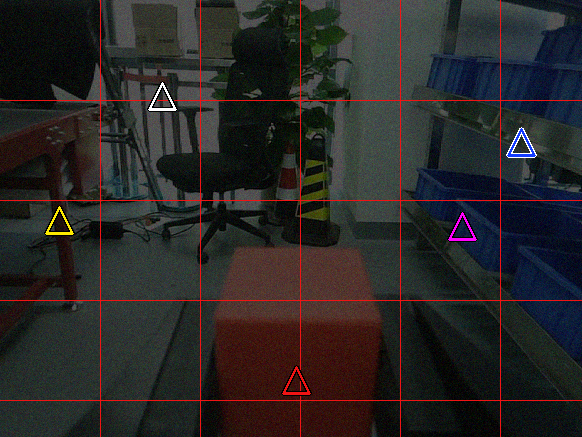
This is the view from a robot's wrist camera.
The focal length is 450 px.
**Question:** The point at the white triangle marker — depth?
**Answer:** 330 cm.

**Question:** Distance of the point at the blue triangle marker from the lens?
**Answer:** 133 cm.

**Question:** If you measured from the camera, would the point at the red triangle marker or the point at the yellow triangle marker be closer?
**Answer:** The point at the red triangle marker.

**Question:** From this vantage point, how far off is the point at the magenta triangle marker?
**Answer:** 173 cm.

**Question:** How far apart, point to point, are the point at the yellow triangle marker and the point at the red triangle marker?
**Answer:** 188 cm.

